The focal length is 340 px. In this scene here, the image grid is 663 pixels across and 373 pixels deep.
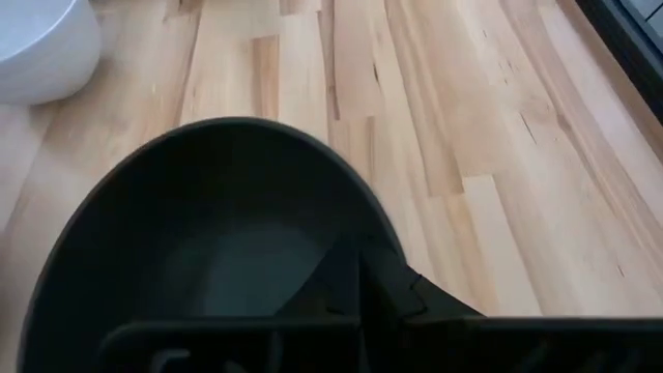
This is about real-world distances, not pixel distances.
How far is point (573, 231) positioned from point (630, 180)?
0.061 metres

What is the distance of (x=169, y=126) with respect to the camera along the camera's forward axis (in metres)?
0.303

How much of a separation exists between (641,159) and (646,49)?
0.100 meters

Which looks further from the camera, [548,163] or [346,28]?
[346,28]

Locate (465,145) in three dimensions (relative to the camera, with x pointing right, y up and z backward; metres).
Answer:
(0.106, 0.034, -0.259)

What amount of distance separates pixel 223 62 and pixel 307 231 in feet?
0.797

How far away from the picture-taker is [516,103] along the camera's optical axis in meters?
0.275

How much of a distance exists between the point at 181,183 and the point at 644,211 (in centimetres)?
29.0

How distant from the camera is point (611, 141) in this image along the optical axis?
0.814 ft

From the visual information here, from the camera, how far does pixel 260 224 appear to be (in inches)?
7.16

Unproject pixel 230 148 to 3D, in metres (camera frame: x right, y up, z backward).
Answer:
(-0.050, 0.020, -0.170)

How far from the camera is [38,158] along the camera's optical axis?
30.3 centimetres

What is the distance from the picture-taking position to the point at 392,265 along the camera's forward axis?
0.079 m

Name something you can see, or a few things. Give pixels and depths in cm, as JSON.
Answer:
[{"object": "black bowl", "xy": [208, 238], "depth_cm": 18.5}]

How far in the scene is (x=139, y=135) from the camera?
0.302 m

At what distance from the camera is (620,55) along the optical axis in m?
0.282

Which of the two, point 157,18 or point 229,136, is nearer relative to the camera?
point 229,136
